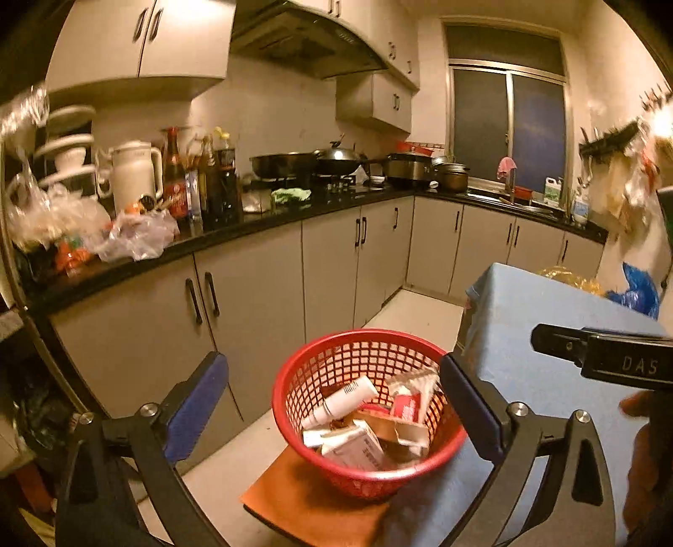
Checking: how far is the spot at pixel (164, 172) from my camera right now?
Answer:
0.563 m
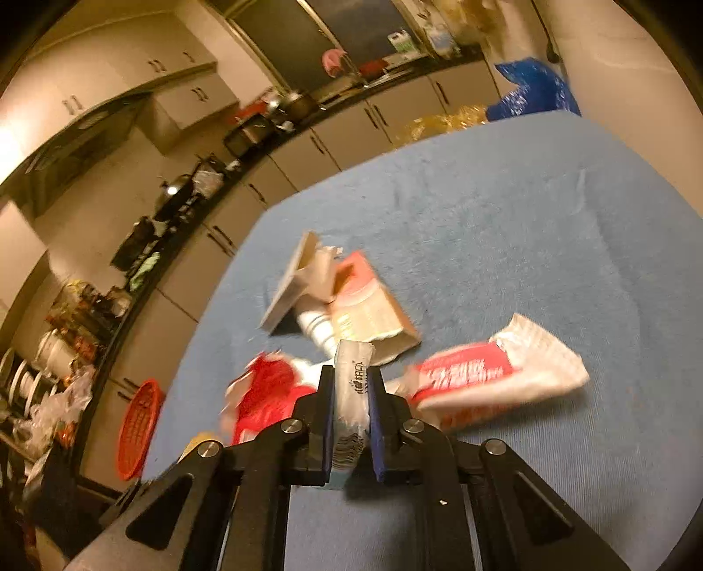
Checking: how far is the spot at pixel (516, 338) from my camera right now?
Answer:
0.141 m
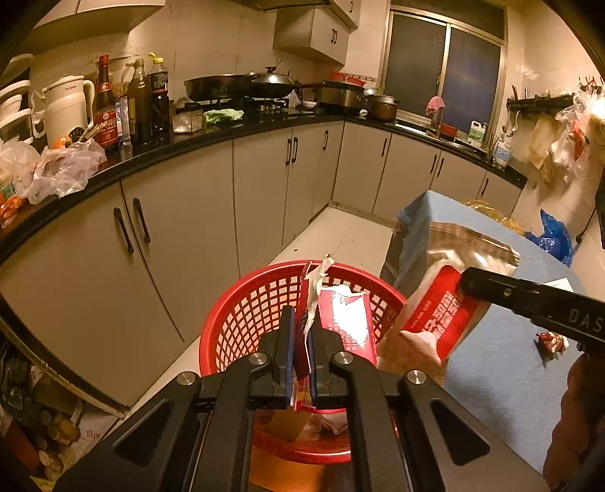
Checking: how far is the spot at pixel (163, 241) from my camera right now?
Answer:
0.564 m
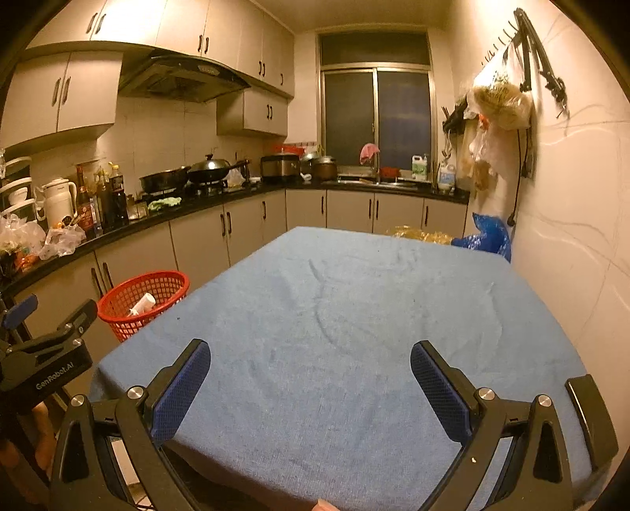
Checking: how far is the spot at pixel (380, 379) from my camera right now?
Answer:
0.234 m
